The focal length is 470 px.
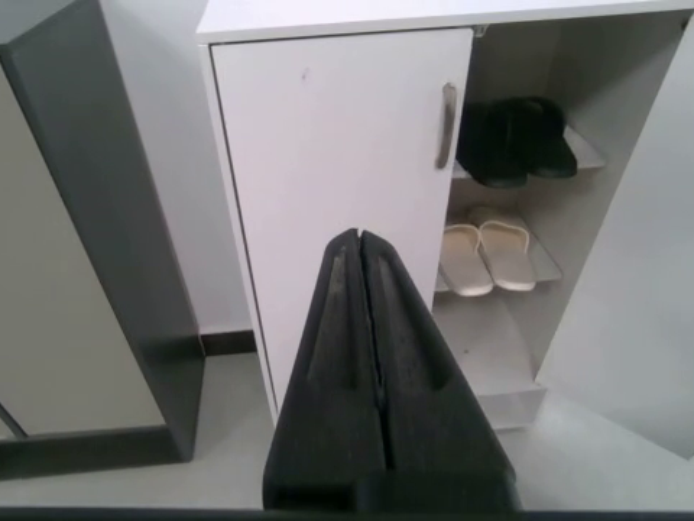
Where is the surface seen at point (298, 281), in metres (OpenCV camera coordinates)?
(-0.063, 0.027, 0.606)

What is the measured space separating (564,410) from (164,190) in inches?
34.41

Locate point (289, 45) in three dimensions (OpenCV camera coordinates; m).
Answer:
(-0.052, -0.192, 0.422)

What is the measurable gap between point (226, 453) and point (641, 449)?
788mm

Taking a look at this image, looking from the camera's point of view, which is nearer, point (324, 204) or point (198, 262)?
point (324, 204)

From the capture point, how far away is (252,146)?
18.87 inches

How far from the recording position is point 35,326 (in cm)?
60.0

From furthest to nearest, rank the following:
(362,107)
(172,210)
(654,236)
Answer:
(172,210)
(654,236)
(362,107)

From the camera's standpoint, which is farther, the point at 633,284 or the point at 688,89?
the point at 633,284

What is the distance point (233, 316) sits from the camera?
100.5cm

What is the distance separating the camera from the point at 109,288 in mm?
580

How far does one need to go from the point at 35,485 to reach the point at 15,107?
735 mm

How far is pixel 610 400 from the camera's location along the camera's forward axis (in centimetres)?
77.8

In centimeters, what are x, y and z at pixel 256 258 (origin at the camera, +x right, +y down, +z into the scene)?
(-11.1, -0.2, 57.3)

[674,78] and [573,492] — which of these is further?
[573,492]

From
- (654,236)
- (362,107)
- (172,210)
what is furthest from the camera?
(172,210)

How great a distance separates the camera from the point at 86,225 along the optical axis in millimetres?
527

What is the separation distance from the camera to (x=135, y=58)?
0.663 meters

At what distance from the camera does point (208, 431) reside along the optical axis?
3.002ft

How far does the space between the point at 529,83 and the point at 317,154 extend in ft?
1.455

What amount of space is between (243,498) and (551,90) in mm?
854

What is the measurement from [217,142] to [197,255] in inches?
18.30

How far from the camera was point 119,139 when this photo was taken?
64.8 cm
